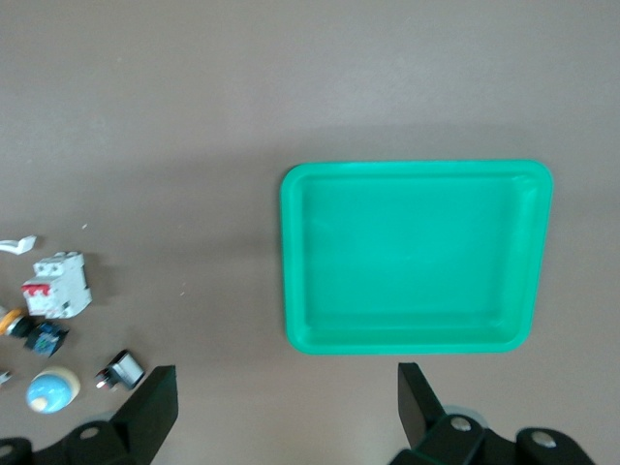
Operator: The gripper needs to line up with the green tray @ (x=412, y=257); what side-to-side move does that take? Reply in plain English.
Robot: 14.9 centimeters to the right, roughly.
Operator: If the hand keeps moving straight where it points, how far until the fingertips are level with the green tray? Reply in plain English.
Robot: The green tray is 34.5 centimeters ahead.
